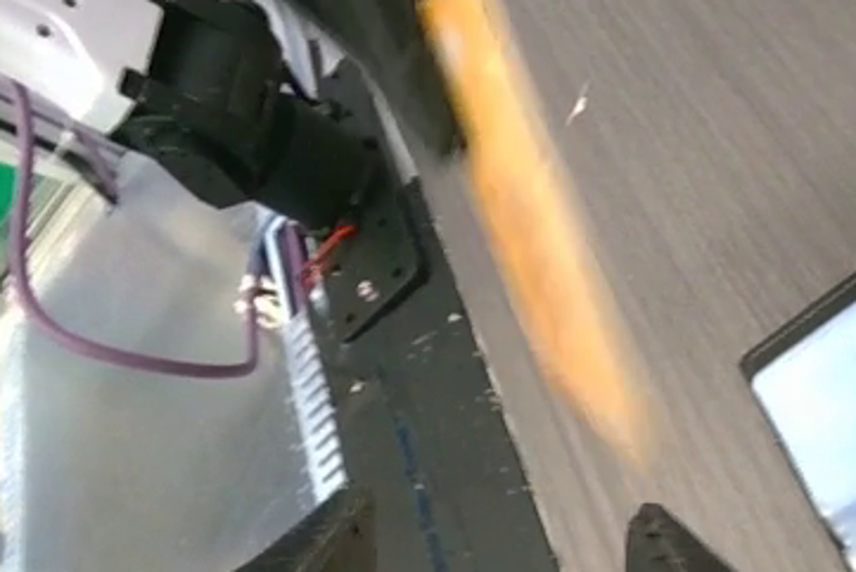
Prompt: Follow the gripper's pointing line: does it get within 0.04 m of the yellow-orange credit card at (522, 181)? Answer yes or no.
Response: Yes.

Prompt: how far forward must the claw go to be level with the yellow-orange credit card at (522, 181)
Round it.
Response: 0.06 m.

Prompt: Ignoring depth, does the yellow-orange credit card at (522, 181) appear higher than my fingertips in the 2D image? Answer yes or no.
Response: Yes.

